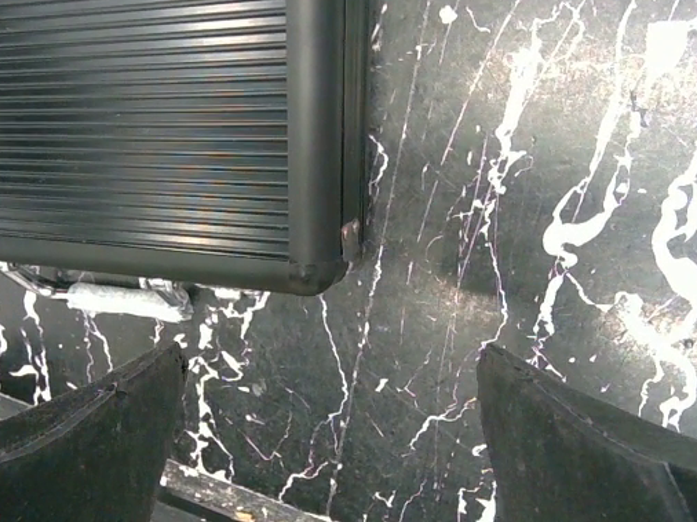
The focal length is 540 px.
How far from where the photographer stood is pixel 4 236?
0.233 meters

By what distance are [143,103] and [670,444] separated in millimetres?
191

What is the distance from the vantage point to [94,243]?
21.9 cm

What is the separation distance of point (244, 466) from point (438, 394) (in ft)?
0.405

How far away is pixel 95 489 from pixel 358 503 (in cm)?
21.5

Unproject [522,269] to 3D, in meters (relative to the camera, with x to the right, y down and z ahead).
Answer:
(0.074, 0.004, 0.232)

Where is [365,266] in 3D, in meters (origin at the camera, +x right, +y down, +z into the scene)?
(0.008, 0.003, 0.254)

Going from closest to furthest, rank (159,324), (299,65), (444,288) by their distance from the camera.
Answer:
1. (299,65)
2. (444,288)
3. (159,324)

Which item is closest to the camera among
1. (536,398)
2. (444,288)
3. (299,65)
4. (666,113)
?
(536,398)

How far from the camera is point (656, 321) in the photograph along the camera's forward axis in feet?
0.722

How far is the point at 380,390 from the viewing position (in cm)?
26.4

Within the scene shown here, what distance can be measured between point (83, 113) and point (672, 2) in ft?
0.724

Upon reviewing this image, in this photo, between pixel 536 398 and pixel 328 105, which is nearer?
pixel 536 398

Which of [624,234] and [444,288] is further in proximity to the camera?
[444,288]

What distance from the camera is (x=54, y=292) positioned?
12.01 inches

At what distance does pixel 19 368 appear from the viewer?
340 millimetres

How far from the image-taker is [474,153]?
0.750 feet

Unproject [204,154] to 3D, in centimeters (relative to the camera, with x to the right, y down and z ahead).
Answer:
(-5.2, -3.8, 19.5)

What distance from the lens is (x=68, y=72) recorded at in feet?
0.677

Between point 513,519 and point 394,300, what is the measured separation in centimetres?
14.2

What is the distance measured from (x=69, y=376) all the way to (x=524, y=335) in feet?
0.887

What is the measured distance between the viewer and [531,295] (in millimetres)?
233

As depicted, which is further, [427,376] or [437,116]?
[427,376]
